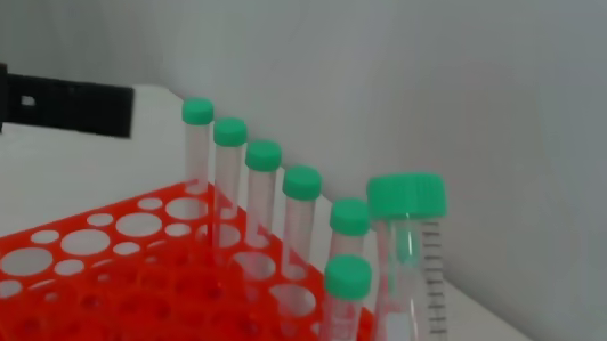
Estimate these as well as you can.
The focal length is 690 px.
width of the green cap @ (347, 279):
2.0 centimetres
the green cap @ (347, 279) z-depth:
29.6 centimetres
